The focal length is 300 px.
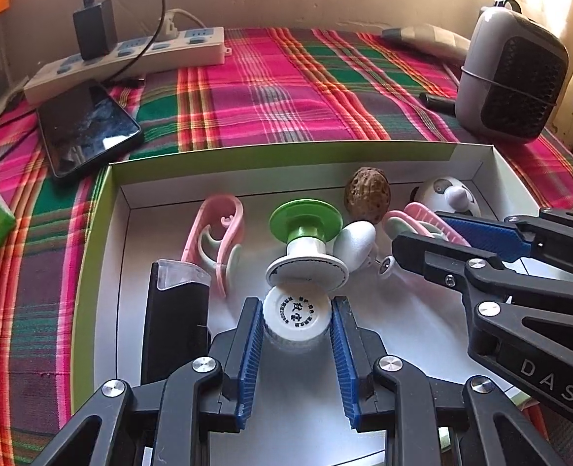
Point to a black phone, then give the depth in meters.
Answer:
(89, 130), 0.192 meters

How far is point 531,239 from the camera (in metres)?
0.11

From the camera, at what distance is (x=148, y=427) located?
0.06 m

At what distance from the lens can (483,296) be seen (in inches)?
3.32

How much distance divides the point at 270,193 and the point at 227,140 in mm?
59

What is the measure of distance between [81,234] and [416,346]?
18.7 centimetres

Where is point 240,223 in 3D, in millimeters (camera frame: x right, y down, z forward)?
(-21, -4, 137)

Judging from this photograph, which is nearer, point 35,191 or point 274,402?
point 274,402

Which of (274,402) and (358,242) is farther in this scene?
(358,242)

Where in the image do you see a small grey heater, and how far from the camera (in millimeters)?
(513, 76), 185 millimeters

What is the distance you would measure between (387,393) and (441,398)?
0.049ft

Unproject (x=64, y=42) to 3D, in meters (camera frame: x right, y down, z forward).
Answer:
(-0.348, -0.292, 0.306)

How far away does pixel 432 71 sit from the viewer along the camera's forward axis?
1.127ft

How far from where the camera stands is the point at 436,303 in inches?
5.45

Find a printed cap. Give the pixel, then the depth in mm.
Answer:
[294,316], 112 mm

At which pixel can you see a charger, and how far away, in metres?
(94, 30), 0.226 metres

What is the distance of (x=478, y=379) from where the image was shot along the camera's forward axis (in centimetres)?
6.4

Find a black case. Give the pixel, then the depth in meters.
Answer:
(175, 328), 0.093 meters

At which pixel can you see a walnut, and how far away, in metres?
(367,193), 0.144 metres

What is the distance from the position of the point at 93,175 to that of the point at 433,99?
1.031ft

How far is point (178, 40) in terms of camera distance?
27.4 cm

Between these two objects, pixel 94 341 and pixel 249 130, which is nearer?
pixel 94 341

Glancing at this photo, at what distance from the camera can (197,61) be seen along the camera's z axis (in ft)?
0.91
